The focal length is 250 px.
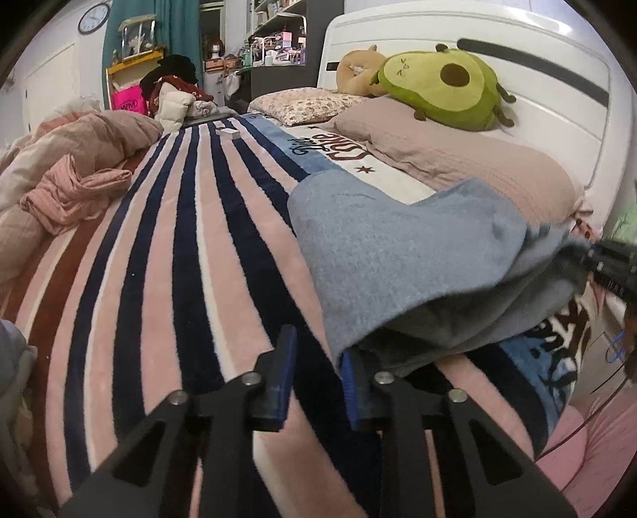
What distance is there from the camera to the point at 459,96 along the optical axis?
42.8cm

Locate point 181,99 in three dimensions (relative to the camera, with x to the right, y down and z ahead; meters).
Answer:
(-0.967, -1.207, 1.226)

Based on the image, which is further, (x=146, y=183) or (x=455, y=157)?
(x=146, y=183)

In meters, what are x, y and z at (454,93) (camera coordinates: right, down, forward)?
(0.352, -0.451, 0.431)

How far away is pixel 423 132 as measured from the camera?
1.387 feet

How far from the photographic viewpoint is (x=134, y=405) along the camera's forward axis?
4.68 inches

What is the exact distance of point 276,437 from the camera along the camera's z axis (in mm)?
119

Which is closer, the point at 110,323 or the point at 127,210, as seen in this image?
the point at 110,323

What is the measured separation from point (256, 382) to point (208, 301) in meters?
0.145

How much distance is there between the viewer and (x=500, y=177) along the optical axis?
0.887 feet

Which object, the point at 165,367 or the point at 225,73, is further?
the point at 225,73

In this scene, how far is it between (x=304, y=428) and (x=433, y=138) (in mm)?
506

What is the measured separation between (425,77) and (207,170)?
0.608 meters

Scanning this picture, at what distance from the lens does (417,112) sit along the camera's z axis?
509 millimetres

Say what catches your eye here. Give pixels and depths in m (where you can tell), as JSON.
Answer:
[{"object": "grey-blue pants", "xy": [402, 255]}, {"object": "avocado plushie", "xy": [442, 96], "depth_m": 0.452}, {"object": "bed", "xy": [167, 255], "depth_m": 0.244}]

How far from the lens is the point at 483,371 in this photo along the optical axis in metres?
0.145

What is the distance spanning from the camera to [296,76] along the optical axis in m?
1.100

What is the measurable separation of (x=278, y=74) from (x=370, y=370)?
1.510 metres
